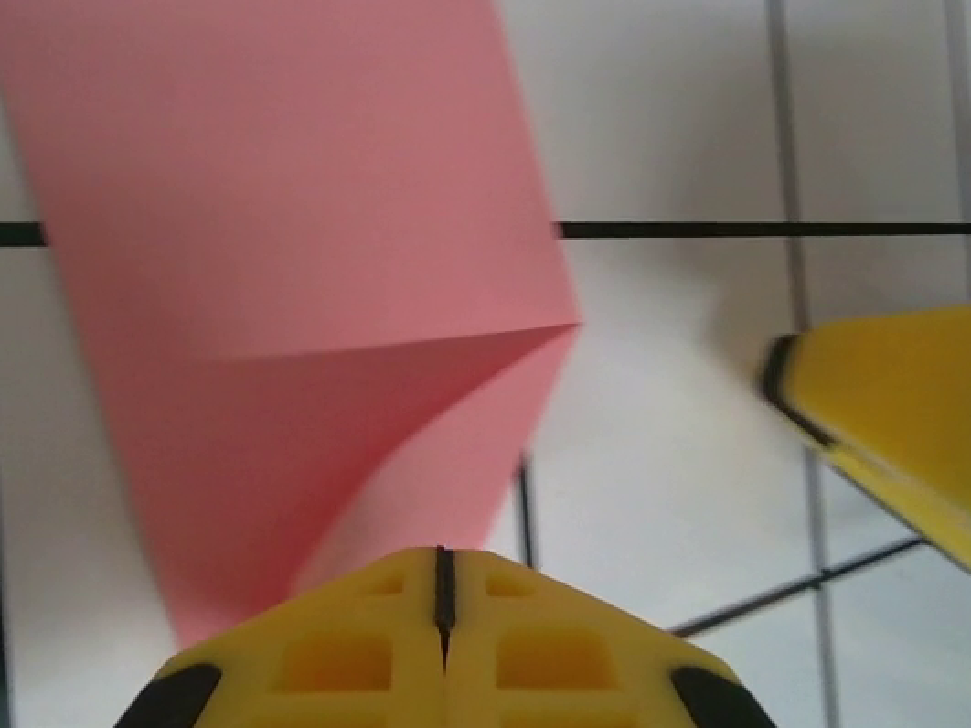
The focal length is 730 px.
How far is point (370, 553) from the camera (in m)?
0.140
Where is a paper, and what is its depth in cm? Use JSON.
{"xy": [253, 75], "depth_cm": 13.3}
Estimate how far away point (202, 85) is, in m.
0.128
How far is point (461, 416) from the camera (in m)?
0.151
